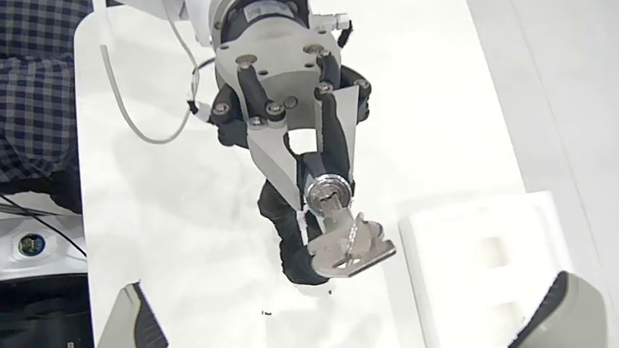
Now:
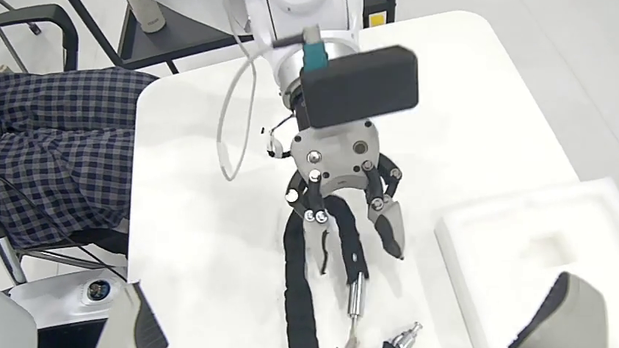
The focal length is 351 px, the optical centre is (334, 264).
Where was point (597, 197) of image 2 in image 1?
[536, 206]
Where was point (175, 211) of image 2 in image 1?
[135, 182]
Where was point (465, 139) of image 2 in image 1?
[432, 132]
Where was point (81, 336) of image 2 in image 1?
[16, 294]
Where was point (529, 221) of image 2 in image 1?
[480, 224]
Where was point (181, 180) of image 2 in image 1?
[137, 146]
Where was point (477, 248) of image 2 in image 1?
[435, 247]
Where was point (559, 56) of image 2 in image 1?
[516, 14]
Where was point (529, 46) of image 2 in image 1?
out of view
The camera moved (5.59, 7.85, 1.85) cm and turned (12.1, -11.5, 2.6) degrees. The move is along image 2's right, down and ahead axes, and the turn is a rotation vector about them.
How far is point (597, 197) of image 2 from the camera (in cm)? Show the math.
Same point in image 1: (536, 206)
Lens distortion: too large to triangulate
Depth ≈ 39.3 cm
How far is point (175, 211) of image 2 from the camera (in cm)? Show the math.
Same point in image 1: (135, 182)
Lens distortion: small
Without the rotation = (135, 182) rotated by (-12.1, 11.5, -2.6) degrees = (222, 268)
Shift in y = 268 - 211 = 57 px
Pixels from centre = 268 - 264 = 4 px
Depth = (focal length × move down - pixels from centre × move ahead) / shift = (351 × 7.85 - 4 × 1.85) / 57 = (2755.35 - 7.4) / 57 = 2747.95 / 57 = 48.2 cm
